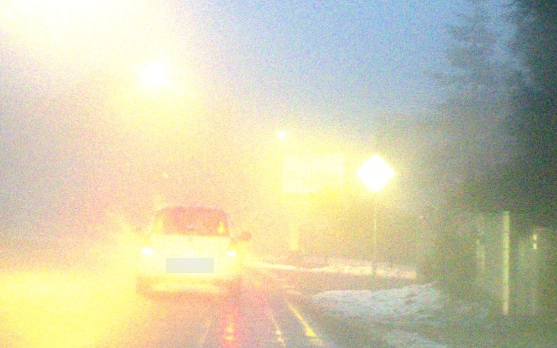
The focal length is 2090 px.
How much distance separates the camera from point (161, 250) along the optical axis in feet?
100

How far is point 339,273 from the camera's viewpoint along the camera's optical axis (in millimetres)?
32078

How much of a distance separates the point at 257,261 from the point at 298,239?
1659 millimetres

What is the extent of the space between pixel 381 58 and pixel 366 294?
358 centimetres

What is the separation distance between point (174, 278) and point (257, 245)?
4.31 ft

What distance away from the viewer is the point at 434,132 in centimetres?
3193

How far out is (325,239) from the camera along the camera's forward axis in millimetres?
32067

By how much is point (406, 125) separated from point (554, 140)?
11.1m

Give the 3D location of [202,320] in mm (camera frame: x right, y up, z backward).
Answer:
(-1111, -2131, -30417)

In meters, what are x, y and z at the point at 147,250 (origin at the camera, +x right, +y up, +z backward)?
(-1.92, -1.12, -30.55)

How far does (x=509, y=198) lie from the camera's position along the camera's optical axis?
1028 inches

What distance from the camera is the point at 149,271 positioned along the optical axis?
3057 cm

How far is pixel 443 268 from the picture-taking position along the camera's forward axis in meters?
32.0

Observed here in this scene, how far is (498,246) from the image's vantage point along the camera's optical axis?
86.9ft

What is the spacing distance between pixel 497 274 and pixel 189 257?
569cm

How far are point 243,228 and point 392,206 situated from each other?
8.64ft

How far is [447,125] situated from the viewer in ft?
105

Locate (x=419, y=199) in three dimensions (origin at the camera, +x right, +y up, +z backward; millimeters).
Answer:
(2155, -390, -32007)
